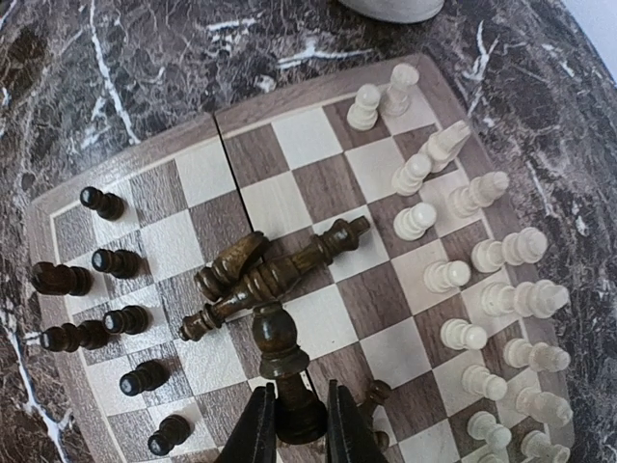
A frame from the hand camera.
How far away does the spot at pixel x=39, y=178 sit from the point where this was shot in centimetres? approx. 19.7 cm
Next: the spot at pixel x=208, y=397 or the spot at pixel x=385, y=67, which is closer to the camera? the spot at pixel x=208, y=397
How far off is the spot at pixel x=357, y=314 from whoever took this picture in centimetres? approx. 15.5 cm
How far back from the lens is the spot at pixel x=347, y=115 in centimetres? approx. 17.5 cm
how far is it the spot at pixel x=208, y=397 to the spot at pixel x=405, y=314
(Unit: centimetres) approx. 10.7 cm
